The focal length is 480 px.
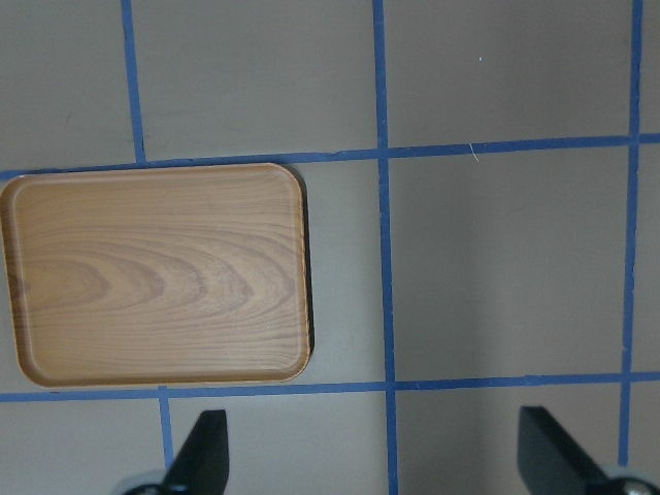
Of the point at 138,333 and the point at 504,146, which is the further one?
the point at 138,333

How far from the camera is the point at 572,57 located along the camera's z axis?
454mm

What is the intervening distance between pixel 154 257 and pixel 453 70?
0.35 m

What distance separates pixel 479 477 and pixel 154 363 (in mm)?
367

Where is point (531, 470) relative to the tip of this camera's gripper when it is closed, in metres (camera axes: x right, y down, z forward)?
(0.045, 0.006, -0.023)

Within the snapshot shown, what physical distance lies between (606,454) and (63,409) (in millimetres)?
582

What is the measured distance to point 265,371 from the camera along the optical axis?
1.644 ft

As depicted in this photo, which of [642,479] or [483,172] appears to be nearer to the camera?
[483,172]

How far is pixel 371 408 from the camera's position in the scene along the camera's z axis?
505mm

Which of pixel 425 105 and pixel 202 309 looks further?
pixel 202 309

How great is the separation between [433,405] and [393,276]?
0.14 meters

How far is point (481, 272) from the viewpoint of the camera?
48.3 cm

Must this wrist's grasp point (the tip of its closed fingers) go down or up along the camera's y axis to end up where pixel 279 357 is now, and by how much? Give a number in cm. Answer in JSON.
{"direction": "down", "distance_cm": 5.5}

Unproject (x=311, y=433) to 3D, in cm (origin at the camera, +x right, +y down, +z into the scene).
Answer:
(-2.2, 19.7, 51.1)

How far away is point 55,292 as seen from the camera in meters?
0.50

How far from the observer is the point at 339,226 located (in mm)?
482

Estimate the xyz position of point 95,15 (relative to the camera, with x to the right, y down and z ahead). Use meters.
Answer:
(-0.232, -0.228, 0.466)

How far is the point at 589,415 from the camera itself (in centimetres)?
49.7

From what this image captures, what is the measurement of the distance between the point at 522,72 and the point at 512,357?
28.3 centimetres

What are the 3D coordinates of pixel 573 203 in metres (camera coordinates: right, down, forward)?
(0.237, -0.045, 0.471)

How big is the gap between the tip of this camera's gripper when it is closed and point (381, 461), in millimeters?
393

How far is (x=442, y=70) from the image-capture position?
0.46 metres

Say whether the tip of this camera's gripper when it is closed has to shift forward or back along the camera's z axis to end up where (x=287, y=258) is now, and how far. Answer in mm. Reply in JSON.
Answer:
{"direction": "forward", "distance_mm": 325}

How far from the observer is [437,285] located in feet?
1.60

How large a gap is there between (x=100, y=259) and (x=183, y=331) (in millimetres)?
113
